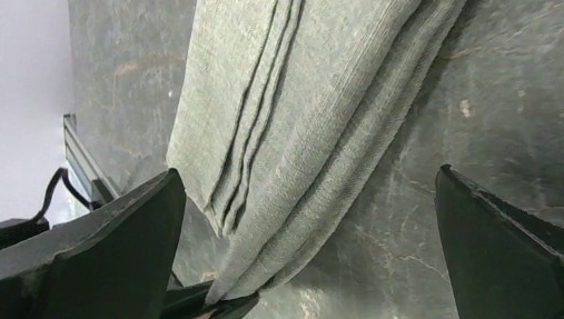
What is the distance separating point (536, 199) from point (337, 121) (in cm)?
7.0

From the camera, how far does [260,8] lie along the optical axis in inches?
9.09

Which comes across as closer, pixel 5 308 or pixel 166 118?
pixel 5 308

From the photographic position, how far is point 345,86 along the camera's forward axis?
0.164 metres

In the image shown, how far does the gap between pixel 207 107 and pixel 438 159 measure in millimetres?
163

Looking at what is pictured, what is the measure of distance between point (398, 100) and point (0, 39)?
0.692 m

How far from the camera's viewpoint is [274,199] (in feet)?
0.660

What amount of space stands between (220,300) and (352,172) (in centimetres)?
10.7

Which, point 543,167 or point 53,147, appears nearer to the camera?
point 543,167

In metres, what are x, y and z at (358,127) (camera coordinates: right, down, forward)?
(0.029, -0.012, 0.176)

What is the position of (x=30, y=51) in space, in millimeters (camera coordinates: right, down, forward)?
(-364, -158, 711)

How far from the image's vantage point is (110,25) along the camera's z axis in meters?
0.488

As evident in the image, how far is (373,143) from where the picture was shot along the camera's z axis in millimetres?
181

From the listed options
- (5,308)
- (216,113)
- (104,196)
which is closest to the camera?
(5,308)

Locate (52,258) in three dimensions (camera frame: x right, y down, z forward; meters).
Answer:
(-0.038, 0.016, 0.084)

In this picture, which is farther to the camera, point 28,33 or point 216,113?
point 28,33

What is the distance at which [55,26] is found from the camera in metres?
0.712

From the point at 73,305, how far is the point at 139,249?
0.030 meters

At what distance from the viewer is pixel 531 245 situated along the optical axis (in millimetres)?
86

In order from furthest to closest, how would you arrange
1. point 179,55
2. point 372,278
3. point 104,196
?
point 104,196
point 179,55
point 372,278

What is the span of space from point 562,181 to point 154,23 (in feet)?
1.084

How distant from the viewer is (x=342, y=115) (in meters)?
0.171

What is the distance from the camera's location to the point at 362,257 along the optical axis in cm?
21.2
